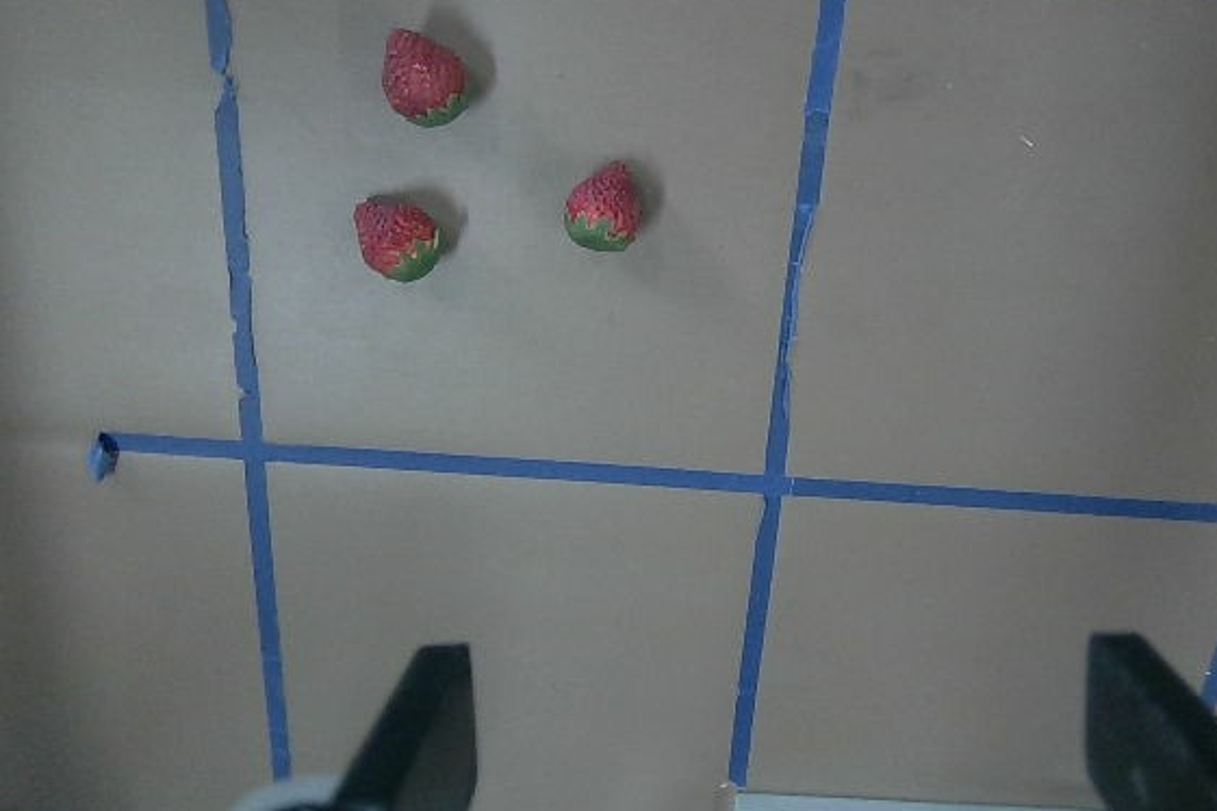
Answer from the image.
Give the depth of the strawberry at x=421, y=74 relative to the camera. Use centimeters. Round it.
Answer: 38 centimeters or so.
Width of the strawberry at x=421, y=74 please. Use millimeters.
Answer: roughly 33 millimeters
